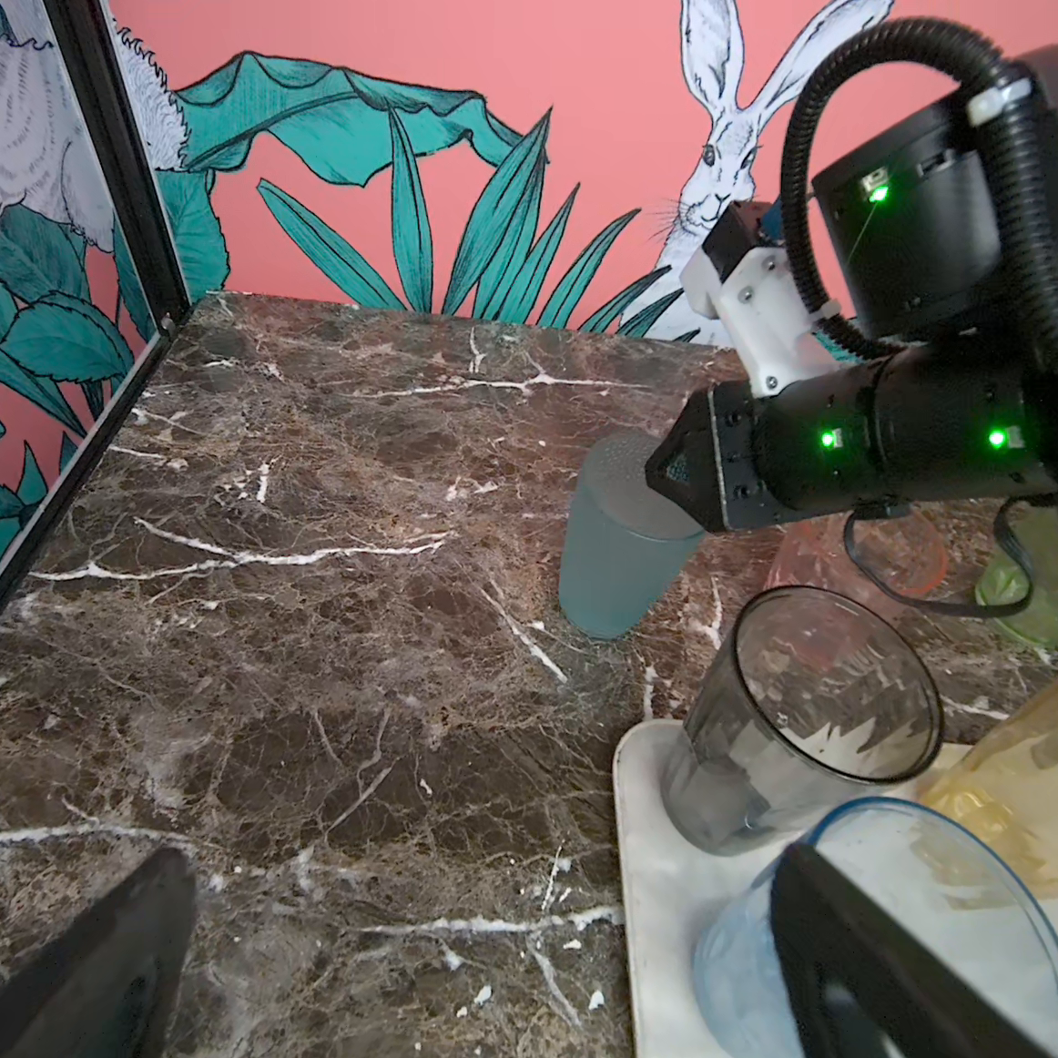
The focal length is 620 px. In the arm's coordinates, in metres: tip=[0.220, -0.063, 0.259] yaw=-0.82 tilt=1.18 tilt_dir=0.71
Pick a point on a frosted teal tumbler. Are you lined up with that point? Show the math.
Frosted teal tumbler: at (612, 589)
Going straight down, the gripper lands at: (420, 1030)
Offset right in the image ≈ 0.106 m
Offset up in the image ≈ 0.196 m
Image right, in the arm's axes = (cos(yaw), sin(yaw)) = (cos(-0.82), sin(-0.82)) = (0.682, -0.731)
Image up, in the arm's axes = (-sin(yaw), cos(yaw)) = (0.731, 0.682)
Move = offset right * image right + offset up * image up = 0.106 * (0.682, -0.731) + 0.196 * (0.731, 0.682) = (0.216, 0.056) m
Target = tip + move = (0.220, -0.063) + (0.216, 0.056) = (0.436, -0.007) m
Length of the move = sqrt(0.216^2 + 0.056^2) = 0.223 m
Lined up (within 0.02 m)? 0.223 >= 0.02, so no
